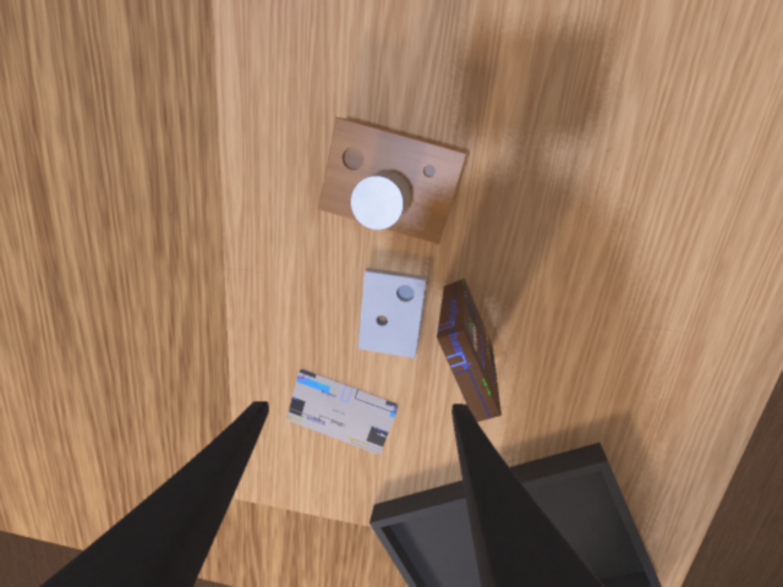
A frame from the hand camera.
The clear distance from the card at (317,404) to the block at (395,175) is 13.7 centimeters.
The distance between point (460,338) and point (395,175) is 10.2 centimeters.
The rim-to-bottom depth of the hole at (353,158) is 0.5 centimeters.
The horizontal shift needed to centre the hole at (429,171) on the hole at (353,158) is 4.7 centimeters.
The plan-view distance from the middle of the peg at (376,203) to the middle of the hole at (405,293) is 7.1 centimeters.
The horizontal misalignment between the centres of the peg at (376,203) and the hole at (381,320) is 9.3 centimeters.
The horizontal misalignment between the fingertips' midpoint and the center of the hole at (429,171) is 4.9 centimeters.
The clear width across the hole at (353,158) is 1.4 centimeters.
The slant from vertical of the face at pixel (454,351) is 90 deg.
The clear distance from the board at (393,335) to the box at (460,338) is 1.3 centimeters.
